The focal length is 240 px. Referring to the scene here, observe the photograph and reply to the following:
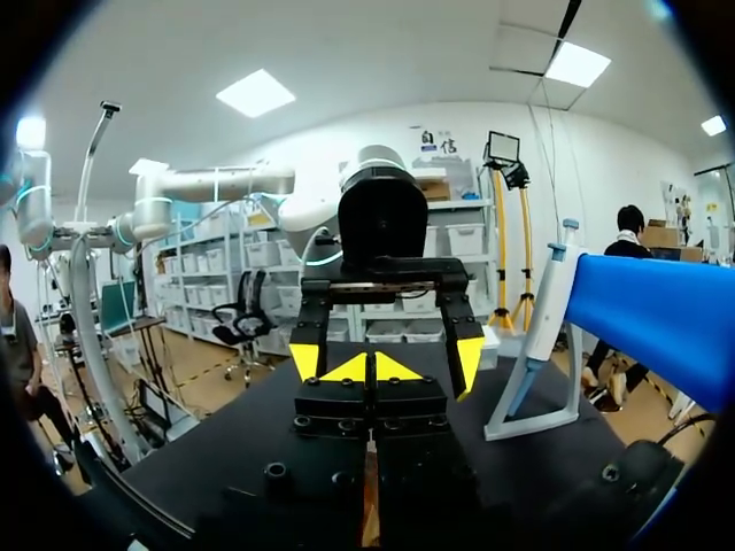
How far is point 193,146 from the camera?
230.9 centimetres

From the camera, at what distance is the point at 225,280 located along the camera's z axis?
103.80 inches

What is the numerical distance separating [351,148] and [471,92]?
1.46m

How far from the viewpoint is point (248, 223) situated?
2.29m

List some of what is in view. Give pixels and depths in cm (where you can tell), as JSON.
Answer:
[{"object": "pipette", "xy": [539, 335], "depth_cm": 19.0}, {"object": "blue stand", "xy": [657, 323]}]

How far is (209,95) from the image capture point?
147.7 centimetres

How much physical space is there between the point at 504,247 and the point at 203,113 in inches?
123.17

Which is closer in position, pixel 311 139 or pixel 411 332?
pixel 411 332

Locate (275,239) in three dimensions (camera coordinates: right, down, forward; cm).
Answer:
(-111.7, -33.1, 262.6)

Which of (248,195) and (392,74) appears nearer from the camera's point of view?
(248,195)

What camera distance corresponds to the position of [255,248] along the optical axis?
211.4 cm

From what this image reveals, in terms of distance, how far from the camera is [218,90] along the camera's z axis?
1448 millimetres

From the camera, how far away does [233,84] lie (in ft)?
4.63

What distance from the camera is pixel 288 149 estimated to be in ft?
8.51

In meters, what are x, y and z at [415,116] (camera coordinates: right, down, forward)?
(0.460, -1.625, 2.209)

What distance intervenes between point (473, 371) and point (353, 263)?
126 millimetres

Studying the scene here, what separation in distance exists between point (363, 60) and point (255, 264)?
210.9 cm

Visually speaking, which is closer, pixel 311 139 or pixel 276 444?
pixel 276 444
